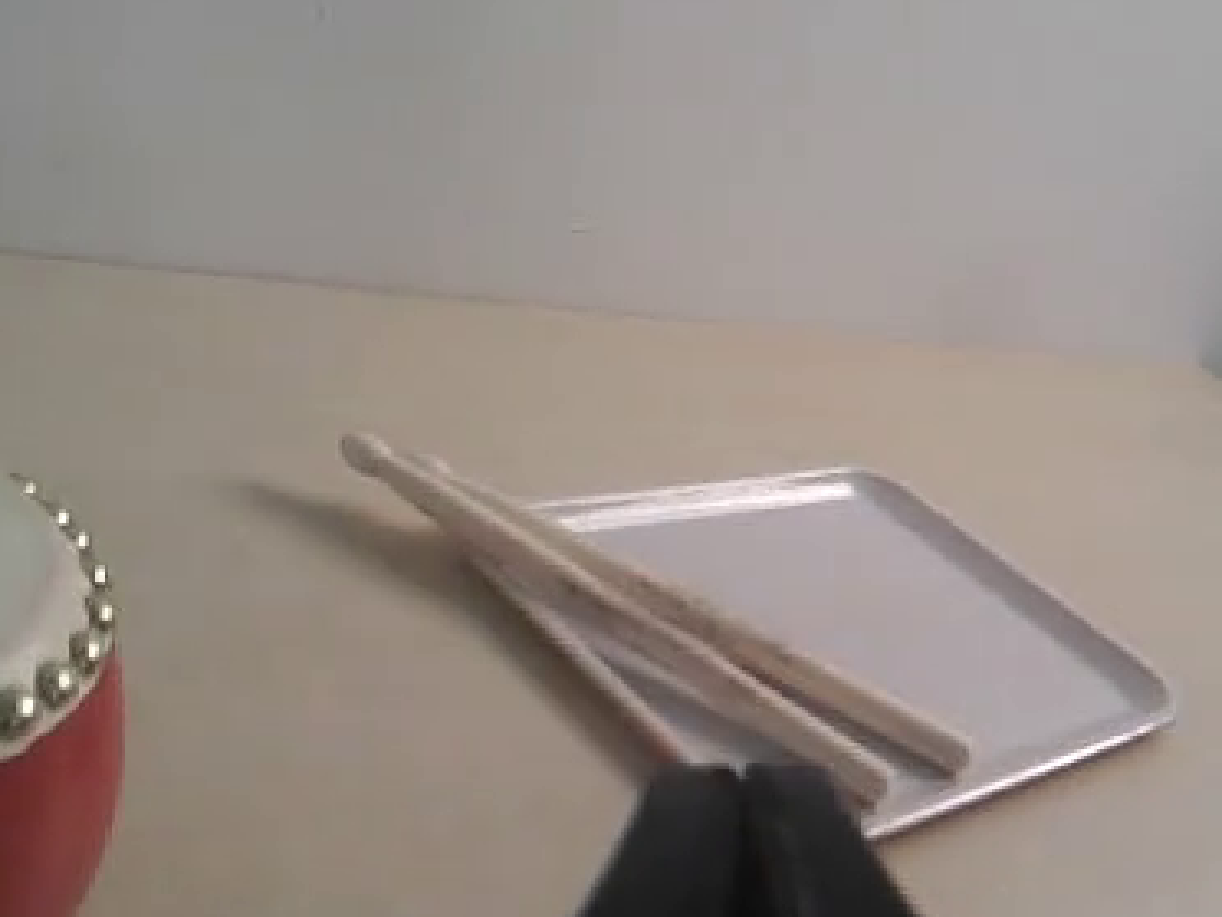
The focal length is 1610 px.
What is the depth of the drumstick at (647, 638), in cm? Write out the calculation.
True size: about 22.6 cm
Endpoints: (343, 443), (885, 791)
Apparent size = sqrt((885 - 343)^2 + (791 - 443)^2) = 644 px
Distance from the camera = focal length * true size / apparent size = 1610 * 22.6 / 644 = 56.5 cm
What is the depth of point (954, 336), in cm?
101.2
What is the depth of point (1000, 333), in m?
1.033
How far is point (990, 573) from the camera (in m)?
0.720
